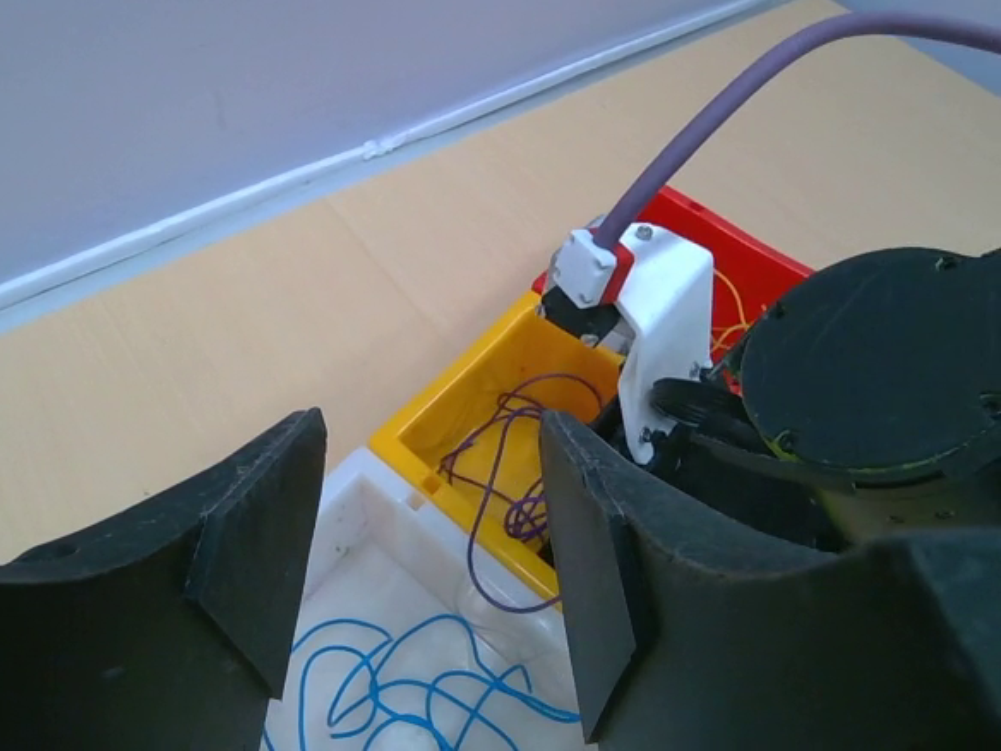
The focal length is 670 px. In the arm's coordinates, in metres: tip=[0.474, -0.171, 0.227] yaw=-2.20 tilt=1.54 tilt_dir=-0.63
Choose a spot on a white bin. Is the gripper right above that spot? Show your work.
White bin: pixel (353, 501)
Where the gripper would land: (420, 650)
Gap right in the image ≈ -0.031 m
Gap up in the image ≈ 0.046 m
Image right, in the arm's axes = (cos(yaw), sin(yaw)) = (cos(-2.20), sin(-2.20)) = (-0.589, -0.808)
Image up, in the arm's axes = (-sin(yaw), cos(yaw)) = (0.808, -0.589)
Move = gap right × image right + gap up × image up = -0.031 × (-0.589, -0.808) + 0.046 × (0.808, -0.589) = (0.055, -0.002) m
New position = tip + move = (0.474, -0.171) + (0.055, -0.002) = (0.529, -0.173) m
Length of the move = √(0.055² + (-0.002)²) = 0.055 m
Lined up (within 0.02 m)? 0.055 ≥ 0.02, so no
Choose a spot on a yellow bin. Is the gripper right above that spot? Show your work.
Yellow bin: pixel (470, 376)
Where the gripper would land: (420, 650)
Gap right in the image ≈ 0.020 m
Gap up in the image ≈ 0.106 m
Image right, in the arm's axes = (cos(yaw), sin(yaw)) = (cos(-2.20), sin(-2.20)) = (-0.589, -0.808)
Image up, in the arm's axes = (-sin(yaw), cos(yaw)) = (0.808, -0.589)
Move = gap right × image right + gap up × image up = 0.020 × (-0.589, -0.808) + 0.106 × (0.808, -0.589) = (0.074, -0.079) m
New position = tip + move = (0.474, -0.171) + (0.074, -0.079) = (0.548, -0.250) m
Length of the move = √(0.074² + (-0.079)²) = 0.108 m
Lined up (within 0.02 m)? 0.108 ≥ 0.02, so no
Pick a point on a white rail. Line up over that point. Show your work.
White rail: pixel (420, 131)
Where the gripper would land: (420, 650)
Gap right in the image ≈ -0.012 m
Gap up in the image ≈ 0.381 m
Image right, in the arm's axes = (cos(yaw), sin(yaw)) = (cos(-2.20), sin(-2.20)) = (-0.589, -0.808)
Image up, in the arm's axes = (-sin(yaw), cos(yaw)) = (0.808, -0.589)
Move = gap right × image right + gap up × image up = -0.012 × (-0.589, -0.808) + 0.381 × (0.808, -0.589) = (0.315, -0.215) m
New position = tip + move = (0.474, -0.171) + (0.315, -0.215) = (0.789, -0.386) m
Length of the move = √(0.315² + (-0.215)²) = 0.381 m
Lined up before the move (within 0.02 m)? 0.381 ≥ 0.02, so no
